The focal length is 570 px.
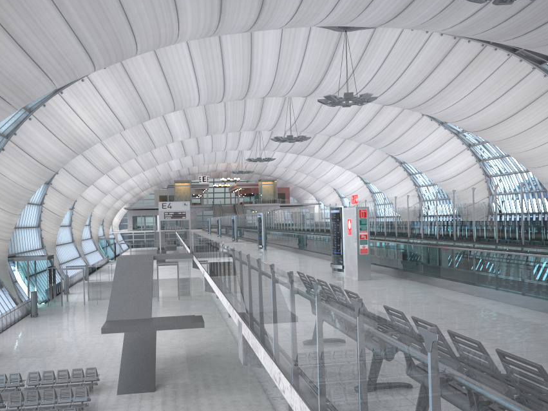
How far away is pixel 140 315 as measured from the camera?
71.9 feet

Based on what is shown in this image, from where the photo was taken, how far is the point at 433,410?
2433 millimetres

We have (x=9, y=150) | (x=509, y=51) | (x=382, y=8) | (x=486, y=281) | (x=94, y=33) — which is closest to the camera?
(x=486, y=281)

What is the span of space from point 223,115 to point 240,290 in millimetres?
51894

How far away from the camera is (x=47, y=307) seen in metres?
45.5

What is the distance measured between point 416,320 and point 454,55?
137ft

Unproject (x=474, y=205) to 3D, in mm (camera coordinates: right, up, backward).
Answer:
(4886, -10, -13900)

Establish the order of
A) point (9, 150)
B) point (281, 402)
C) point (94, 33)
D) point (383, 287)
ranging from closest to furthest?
point (383, 287) < point (281, 402) < point (94, 33) < point (9, 150)

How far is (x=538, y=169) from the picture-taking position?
51.1 metres

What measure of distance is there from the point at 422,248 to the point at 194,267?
56.9ft

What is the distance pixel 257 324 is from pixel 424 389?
503 centimetres

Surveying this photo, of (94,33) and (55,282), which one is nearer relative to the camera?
(94,33)

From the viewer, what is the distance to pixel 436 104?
47747 millimetres

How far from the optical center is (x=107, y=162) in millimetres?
59638

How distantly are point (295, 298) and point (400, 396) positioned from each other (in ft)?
7.69

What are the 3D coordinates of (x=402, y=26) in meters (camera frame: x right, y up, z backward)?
(7.27, 10.12, -32.64)

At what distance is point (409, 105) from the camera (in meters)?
49.5

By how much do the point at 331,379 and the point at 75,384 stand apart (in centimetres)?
2030

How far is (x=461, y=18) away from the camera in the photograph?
30157 mm

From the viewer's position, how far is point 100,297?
153 ft

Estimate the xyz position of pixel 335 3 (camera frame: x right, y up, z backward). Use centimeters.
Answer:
(296, 967, -2763)

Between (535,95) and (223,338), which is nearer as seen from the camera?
(223,338)
